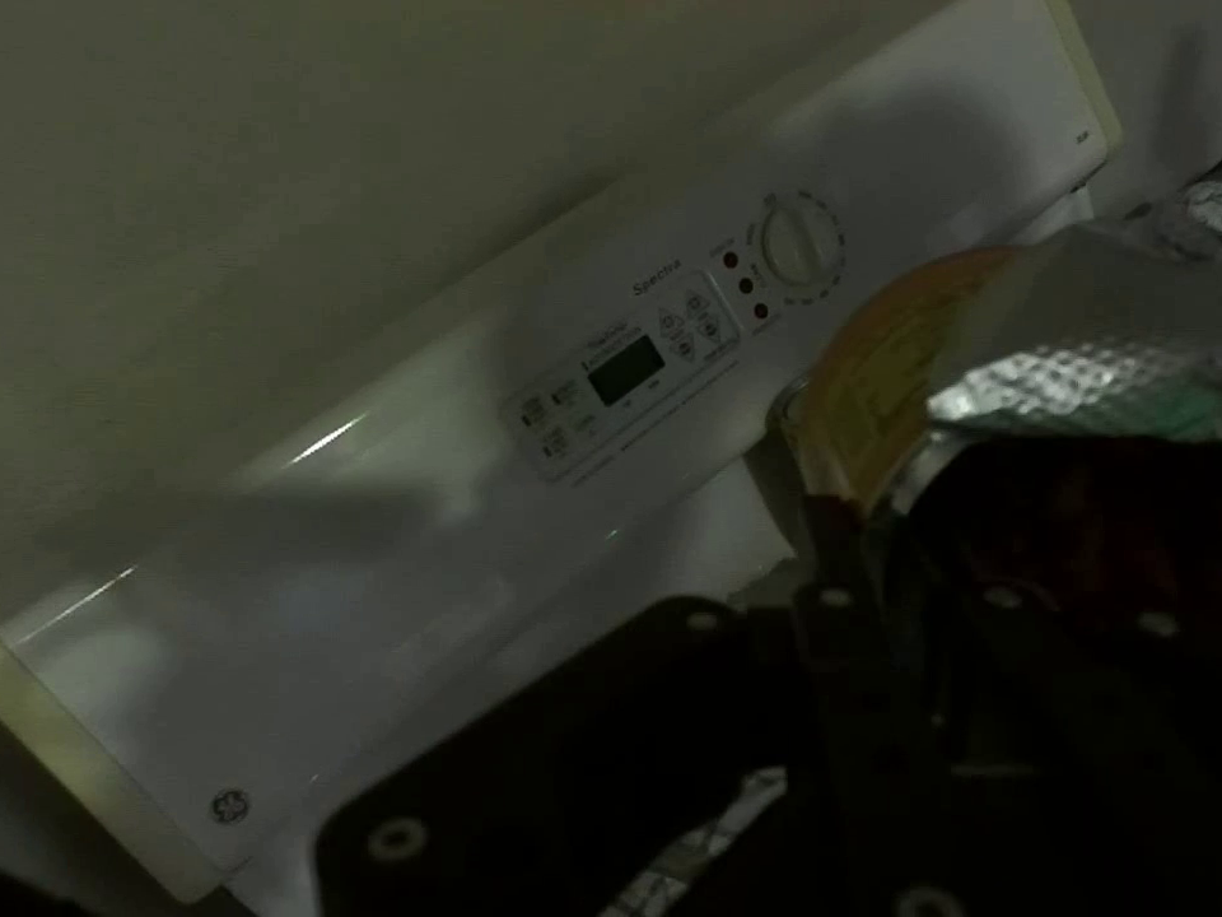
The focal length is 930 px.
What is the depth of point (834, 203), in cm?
58.3
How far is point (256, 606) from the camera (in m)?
0.454
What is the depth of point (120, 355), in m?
0.554
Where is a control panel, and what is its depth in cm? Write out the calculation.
Position in the image: (623, 369)
Endpoints: (523, 445), (727, 304)
Span in pixels = sqrt((727 - 523)**2 + (445 - 304)**2) = 248 px
Actual span ~ 14.8 cm
Distance from the camera = focal length * actual span / span in pixels = 930 * 14.8 / 248 = 55.5 cm
